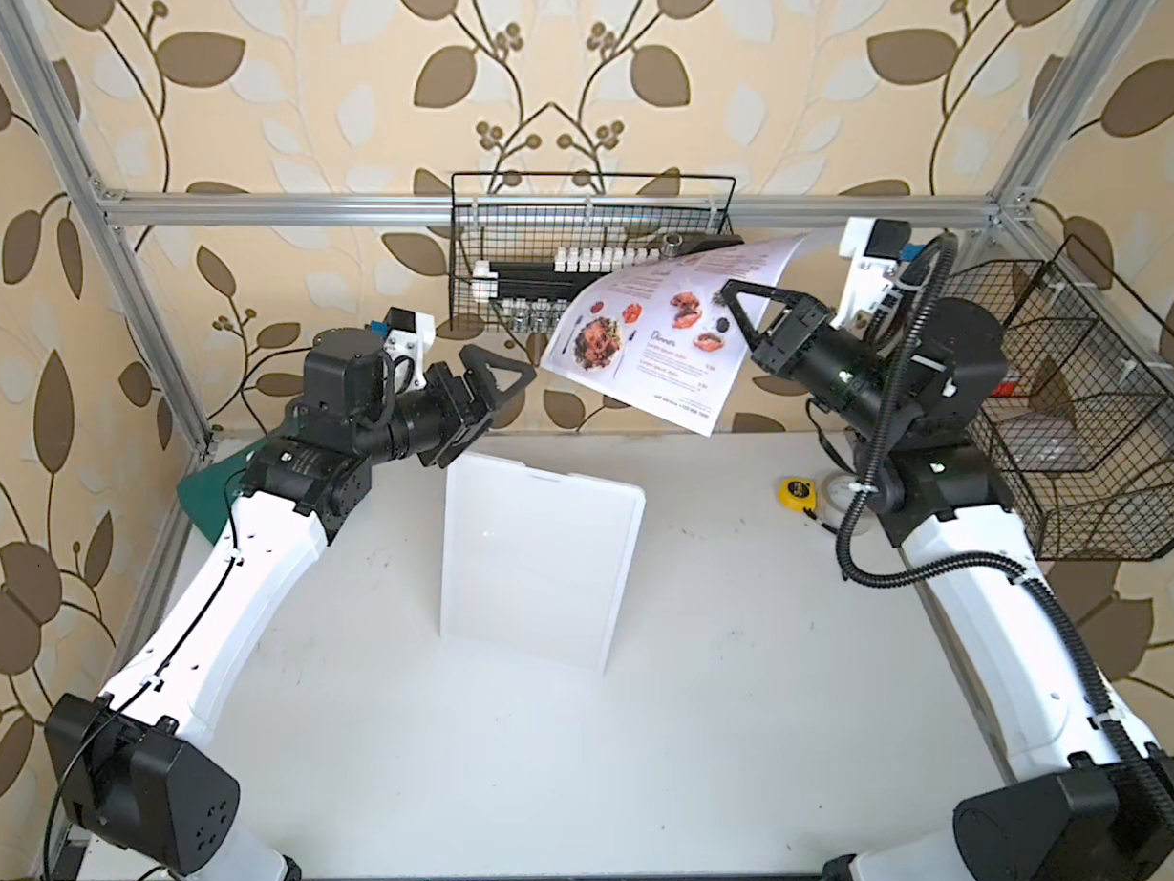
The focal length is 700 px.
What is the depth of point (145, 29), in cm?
79.9
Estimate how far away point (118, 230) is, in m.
0.970
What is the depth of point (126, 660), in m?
1.018
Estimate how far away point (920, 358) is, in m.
0.500
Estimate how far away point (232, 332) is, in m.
1.105
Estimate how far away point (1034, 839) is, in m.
0.425
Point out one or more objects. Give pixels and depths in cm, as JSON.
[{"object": "clear plastic container", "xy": [1034, 444], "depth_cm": 73.9}]
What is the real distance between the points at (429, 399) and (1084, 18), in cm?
85.0
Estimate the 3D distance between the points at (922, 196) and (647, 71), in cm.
41.6
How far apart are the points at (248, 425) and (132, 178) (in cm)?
43.0
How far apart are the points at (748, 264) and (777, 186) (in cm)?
36.9
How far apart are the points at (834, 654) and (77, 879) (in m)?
0.948
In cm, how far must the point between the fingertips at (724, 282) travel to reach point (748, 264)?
2.7
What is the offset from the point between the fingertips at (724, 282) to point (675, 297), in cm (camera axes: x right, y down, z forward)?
-3.6, 0.4, 3.5
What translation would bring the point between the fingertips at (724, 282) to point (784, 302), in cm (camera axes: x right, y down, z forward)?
3.8, 3.0, -4.1
